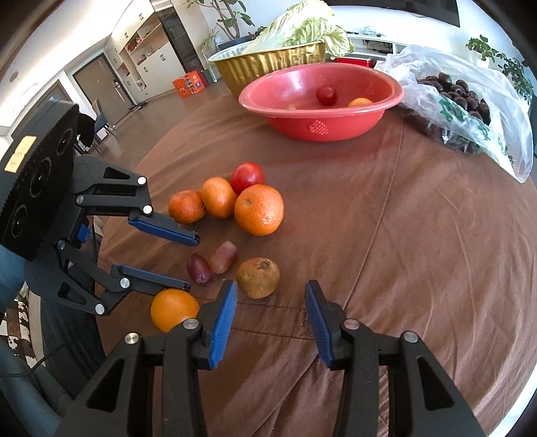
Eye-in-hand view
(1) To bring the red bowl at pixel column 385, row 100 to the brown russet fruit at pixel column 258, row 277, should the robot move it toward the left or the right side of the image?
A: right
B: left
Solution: B
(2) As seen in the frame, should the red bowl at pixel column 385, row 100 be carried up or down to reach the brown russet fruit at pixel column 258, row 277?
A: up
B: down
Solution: B
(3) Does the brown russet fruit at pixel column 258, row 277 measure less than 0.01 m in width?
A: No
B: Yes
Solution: A
